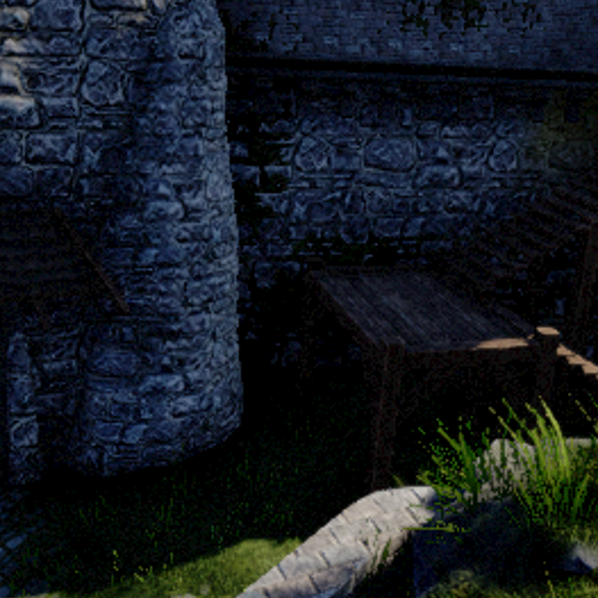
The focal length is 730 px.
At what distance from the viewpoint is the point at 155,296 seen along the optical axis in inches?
531

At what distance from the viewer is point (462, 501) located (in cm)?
560

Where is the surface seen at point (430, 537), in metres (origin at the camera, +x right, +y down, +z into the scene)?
(0.91, 1.61, 5.61)

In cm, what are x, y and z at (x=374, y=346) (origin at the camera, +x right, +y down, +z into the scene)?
(123, 68, 1275)

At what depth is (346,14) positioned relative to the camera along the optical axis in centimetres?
1482

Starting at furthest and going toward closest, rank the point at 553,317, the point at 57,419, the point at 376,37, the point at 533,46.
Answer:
the point at 553,317, the point at 533,46, the point at 376,37, the point at 57,419

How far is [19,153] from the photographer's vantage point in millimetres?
11940

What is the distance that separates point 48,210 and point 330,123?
269 inches

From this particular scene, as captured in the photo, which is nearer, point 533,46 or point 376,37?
point 376,37

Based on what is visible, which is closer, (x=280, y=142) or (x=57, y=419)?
(x=57, y=419)

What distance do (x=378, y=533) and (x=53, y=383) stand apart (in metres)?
9.41

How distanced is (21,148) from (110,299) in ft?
9.83

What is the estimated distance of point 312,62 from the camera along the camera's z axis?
15.0 m

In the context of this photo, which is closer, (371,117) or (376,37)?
(376,37)

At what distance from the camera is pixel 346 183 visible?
665 inches

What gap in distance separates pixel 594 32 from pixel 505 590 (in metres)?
15.3

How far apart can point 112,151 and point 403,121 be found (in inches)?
285

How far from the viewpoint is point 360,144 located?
654 inches

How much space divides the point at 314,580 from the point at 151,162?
28.9ft

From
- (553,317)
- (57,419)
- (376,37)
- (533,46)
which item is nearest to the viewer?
(57,419)

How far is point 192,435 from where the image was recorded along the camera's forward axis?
566 inches

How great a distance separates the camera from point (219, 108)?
43.3ft

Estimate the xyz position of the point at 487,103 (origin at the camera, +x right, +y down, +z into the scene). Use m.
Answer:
(4.51, -4.80, 17.21)
